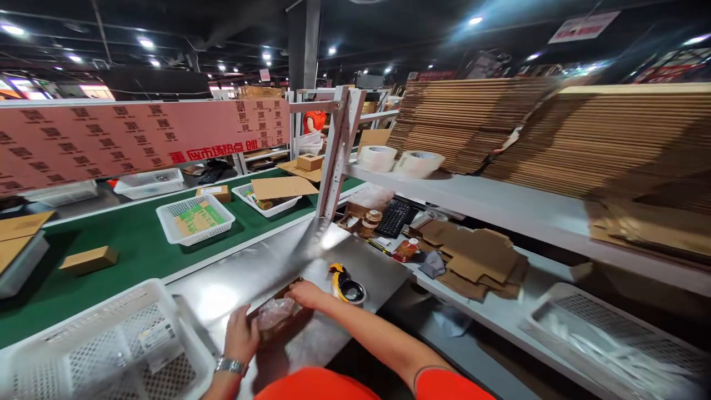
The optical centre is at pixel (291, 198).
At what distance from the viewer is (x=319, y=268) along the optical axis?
31.26 inches

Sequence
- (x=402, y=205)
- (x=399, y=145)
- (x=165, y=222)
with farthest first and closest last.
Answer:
(x=402, y=205)
(x=165, y=222)
(x=399, y=145)

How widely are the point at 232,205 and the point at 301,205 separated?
511mm

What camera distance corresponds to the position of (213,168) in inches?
72.73

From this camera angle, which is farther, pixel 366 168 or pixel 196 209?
pixel 196 209

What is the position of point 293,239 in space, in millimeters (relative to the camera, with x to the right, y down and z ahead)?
(10, 294, 952)

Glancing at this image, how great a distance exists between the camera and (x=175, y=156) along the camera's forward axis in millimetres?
396

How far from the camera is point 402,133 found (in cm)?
70.2

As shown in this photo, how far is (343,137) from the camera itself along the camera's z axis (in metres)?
0.685

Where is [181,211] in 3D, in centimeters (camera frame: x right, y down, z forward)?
(-71.4, 11.2, 113.5)

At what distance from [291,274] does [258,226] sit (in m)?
0.421

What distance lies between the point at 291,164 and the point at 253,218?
0.888 meters

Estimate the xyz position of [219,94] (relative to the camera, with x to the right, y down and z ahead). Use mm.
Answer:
(-476, -908, 1160)

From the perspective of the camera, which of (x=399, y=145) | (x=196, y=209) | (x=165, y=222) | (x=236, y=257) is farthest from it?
(x=196, y=209)

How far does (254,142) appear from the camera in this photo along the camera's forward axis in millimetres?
490

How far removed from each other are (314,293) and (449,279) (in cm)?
69.6

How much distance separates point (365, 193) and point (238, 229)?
824 millimetres

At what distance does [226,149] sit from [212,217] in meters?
0.725

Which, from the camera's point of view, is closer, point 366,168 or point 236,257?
point 366,168

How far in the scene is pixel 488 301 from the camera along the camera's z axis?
28.88 inches

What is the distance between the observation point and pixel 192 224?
3.433 feet

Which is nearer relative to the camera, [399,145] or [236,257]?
[399,145]

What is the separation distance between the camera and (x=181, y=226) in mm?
1012
